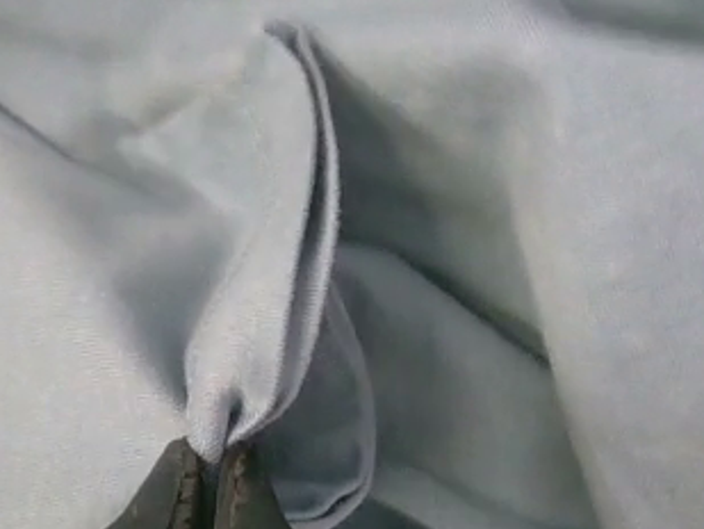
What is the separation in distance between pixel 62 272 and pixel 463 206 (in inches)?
3.10

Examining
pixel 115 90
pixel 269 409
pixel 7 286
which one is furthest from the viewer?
pixel 115 90

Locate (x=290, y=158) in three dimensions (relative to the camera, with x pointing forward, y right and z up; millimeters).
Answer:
(163, -11, 19)

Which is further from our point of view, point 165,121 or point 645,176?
point 165,121

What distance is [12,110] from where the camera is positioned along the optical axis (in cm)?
21.6

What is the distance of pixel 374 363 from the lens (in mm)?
175

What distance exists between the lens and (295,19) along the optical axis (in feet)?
0.581

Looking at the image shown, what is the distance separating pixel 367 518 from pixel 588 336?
0.060 metres

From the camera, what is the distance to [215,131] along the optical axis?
0.608 ft

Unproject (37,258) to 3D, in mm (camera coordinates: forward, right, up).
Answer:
(179, -64, 1)

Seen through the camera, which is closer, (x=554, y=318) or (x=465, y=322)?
(x=554, y=318)

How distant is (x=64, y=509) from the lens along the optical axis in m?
0.169

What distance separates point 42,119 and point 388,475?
4.61 inches

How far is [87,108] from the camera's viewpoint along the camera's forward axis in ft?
0.677

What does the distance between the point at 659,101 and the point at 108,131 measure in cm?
11.8

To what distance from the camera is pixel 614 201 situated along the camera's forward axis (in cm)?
14.4

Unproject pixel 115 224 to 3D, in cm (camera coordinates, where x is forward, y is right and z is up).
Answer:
(17.9, -4.8, 0.8)

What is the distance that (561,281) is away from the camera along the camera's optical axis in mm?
148

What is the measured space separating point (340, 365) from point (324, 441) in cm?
1.4

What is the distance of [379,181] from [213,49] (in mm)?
47

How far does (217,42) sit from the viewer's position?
0.188m

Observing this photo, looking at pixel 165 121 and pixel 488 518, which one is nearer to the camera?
pixel 488 518

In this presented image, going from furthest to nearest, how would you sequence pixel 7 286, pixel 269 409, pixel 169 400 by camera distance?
1. pixel 7 286
2. pixel 169 400
3. pixel 269 409
